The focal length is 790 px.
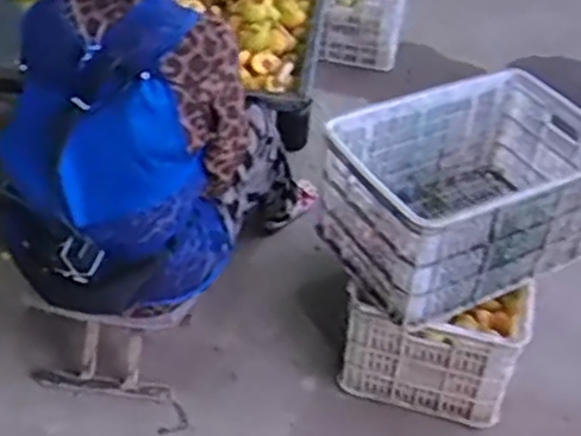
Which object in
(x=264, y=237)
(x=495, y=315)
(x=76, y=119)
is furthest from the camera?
(x=264, y=237)

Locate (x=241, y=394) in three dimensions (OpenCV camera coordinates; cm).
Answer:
(-10.7, 38.5, 173.1)

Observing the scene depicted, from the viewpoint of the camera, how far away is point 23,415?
1600 mm

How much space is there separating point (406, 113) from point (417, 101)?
3.4 cm

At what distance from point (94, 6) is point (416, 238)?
0.67 meters

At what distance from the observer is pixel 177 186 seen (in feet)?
4.66

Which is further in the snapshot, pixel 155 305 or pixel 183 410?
pixel 183 410

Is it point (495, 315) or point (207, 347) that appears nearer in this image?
point (495, 315)

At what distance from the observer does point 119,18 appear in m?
1.32

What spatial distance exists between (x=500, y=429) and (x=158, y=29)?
108.1 cm

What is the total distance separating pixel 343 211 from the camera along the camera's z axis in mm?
1589

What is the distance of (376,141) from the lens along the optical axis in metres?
1.70

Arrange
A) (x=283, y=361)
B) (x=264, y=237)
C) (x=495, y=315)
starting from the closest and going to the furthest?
1. (x=495, y=315)
2. (x=283, y=361)
3. (x=264, y=237)

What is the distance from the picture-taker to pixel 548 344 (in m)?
1.90

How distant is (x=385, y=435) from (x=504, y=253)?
0.47 meters

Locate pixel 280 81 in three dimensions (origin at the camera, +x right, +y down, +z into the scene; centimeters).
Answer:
(-2.4, -32.8, 190.7)

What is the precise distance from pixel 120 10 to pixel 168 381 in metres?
0.80

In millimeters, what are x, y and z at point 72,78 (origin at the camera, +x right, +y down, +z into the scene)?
(-354, -227, 1300)

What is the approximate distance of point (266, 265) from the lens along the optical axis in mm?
2104

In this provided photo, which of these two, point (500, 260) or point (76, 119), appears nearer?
point (76, 119)

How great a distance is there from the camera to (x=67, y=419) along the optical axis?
1.61 m

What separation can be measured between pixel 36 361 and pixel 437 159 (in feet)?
3.32

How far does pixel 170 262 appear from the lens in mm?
1447
